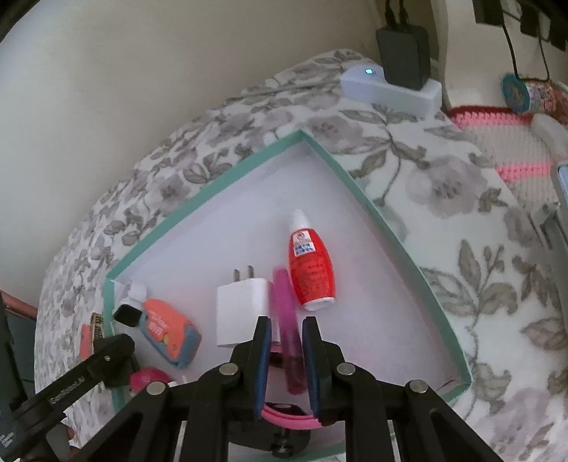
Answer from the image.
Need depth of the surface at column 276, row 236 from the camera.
I'd say 195 millimetres.
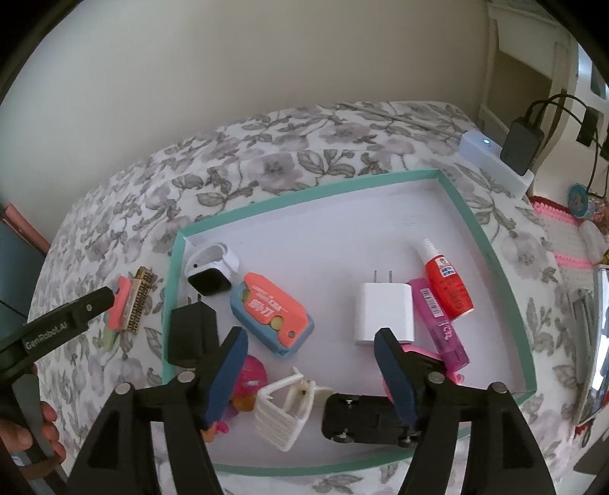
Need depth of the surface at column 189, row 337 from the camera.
I'd say 168 millimetres.
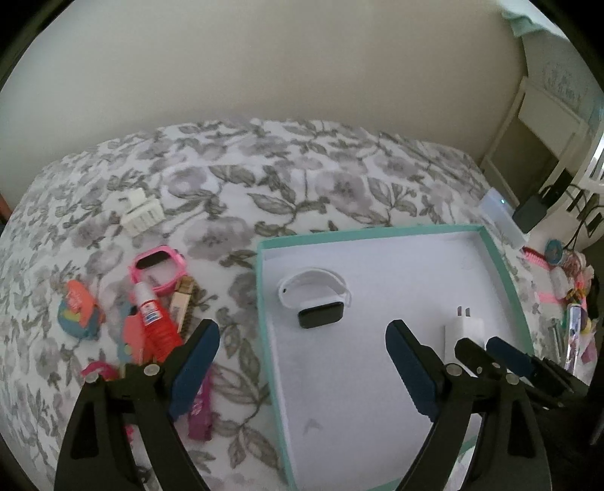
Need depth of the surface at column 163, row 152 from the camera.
I'd say 321 millimetres.
